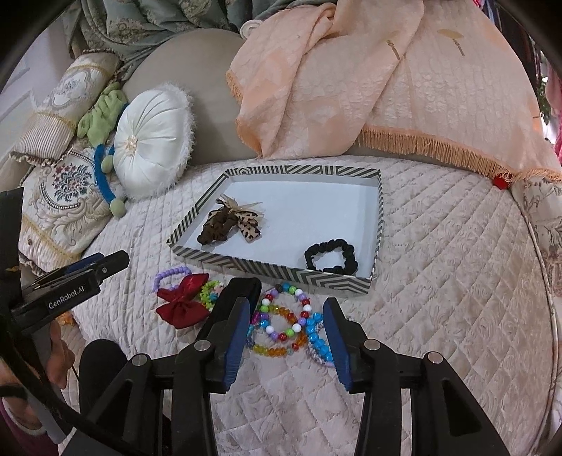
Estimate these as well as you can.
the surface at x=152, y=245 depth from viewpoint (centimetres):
41.3
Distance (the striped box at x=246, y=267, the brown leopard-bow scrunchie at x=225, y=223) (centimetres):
10.6
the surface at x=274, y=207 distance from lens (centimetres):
38.0
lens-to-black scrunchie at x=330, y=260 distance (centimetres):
28.2
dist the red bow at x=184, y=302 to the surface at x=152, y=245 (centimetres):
24.2
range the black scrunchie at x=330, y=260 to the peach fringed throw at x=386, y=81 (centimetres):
36.9
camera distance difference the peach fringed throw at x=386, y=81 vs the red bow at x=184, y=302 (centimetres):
3.9
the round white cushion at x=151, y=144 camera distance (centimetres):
47.8
